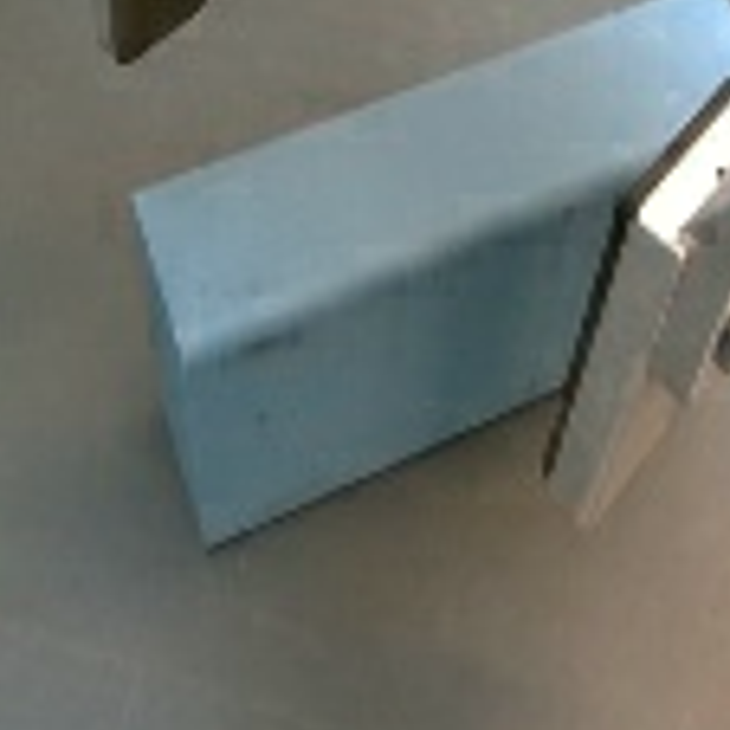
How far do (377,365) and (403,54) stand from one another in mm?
89

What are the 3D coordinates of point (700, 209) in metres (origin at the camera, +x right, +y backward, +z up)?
(0.034, -0.108, 0.012)

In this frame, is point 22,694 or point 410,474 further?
point 410,474

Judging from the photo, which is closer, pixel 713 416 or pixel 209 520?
pixel 209 520

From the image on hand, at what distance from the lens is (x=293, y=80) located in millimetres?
220

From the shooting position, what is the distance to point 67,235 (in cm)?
19.6

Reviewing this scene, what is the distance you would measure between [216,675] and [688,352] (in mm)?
80

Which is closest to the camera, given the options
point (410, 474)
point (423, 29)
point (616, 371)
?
point (616, 371)

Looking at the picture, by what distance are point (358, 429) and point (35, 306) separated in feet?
0.224

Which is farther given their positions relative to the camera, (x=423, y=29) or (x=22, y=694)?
(x=423, y=29)

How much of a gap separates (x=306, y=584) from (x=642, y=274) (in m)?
0.072

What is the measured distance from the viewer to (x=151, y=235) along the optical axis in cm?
14.2

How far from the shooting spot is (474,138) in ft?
0.505

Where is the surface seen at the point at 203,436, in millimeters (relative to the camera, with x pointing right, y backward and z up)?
(-23, -144, -8)

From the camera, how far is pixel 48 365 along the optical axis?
0.594 ft

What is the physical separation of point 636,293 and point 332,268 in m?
0.043

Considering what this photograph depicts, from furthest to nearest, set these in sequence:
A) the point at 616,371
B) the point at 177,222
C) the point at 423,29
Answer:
1. the point at 423,29
2. the point at 177,222
3. the point at 616,371

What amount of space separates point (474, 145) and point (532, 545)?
1.97 inches

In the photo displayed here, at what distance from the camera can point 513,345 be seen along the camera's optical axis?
16.6 centimetres

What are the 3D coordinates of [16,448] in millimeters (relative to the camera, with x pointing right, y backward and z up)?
(-61, -172, -11)

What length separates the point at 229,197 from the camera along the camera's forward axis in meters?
0.146

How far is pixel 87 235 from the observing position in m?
0.197

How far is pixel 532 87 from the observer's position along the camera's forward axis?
16.0 cm
